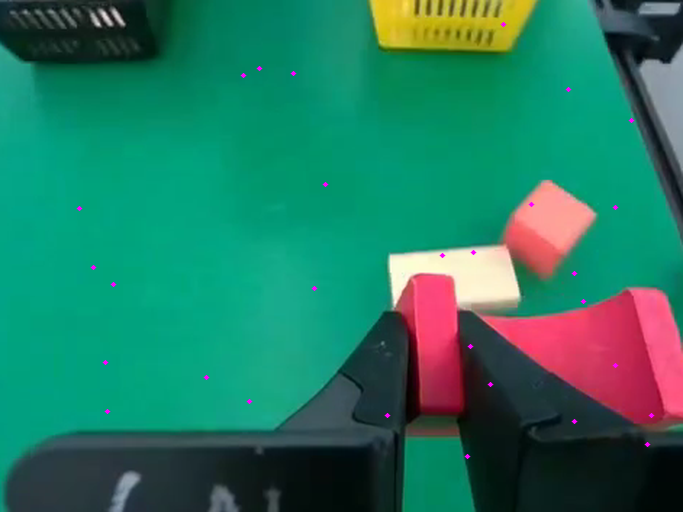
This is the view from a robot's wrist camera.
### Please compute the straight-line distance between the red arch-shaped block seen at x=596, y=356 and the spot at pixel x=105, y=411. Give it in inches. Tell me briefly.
Looks like 8.0 inches.

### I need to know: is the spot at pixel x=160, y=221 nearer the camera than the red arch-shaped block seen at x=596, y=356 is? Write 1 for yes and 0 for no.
0

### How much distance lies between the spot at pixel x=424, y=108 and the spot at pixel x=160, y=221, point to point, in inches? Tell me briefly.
Roughly 6.7 inches in a straight line.

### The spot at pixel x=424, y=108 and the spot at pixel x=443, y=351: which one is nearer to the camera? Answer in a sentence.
The spot at pixel x=443, y=351 is closer to the camera.

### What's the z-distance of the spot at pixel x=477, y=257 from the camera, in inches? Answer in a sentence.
It's about 8.7 inches away.

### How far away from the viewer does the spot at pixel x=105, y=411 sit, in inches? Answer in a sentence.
I'd say 8.5 inches.

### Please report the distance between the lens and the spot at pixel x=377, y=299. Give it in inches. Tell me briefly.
Maybe 9.2 inches.

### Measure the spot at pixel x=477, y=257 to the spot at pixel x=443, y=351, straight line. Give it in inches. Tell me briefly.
approx 5.5 inches

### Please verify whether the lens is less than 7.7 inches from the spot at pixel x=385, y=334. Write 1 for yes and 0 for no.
1

